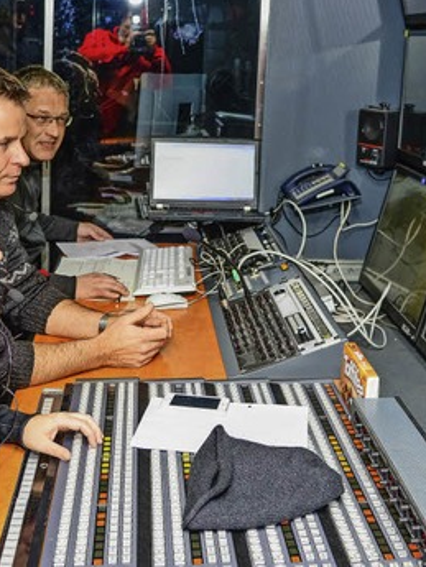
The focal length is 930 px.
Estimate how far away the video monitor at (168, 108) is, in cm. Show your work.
Edges: (145, 73), (145, 146)
Real span parallel to the image plane ≈ 31.3 cm
Span in the image = 146 − 73 = 73 px
Distance = focal length × real span / span in the image = 930 × 31.3 / 73 = 398.8 cm
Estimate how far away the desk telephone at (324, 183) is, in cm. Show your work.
Edges: (279, 196), (357, 185)
Real span parallel to the image plane ≈ 29.3 cm
Span in the image = √((357 − 279)² + (196 − 185)²) = 79 px
Distance = focal length × real span / span in the image = 930 × 29.3 / 79 = 344.9 cm
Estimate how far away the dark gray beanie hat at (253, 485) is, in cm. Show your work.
Edges: (186, 483), (343, 483)
Real span parallel to the image plane ≈ 24.8 cm
Span in the image = 343 − 186 = 157 px
Distance = focal length × real span / span in the image = 930 × 24.8 / 157 = 146.9 cm
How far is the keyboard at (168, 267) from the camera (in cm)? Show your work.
Edges: (136, 271), (195, 271)
Real span parallel to the image plane ≈ 19.2 cm
Span in the image = 195 − 136 = 59 px
Distance = focal length × real span / span in the image = 930 × 19.2 / 59 = 302.6 cm
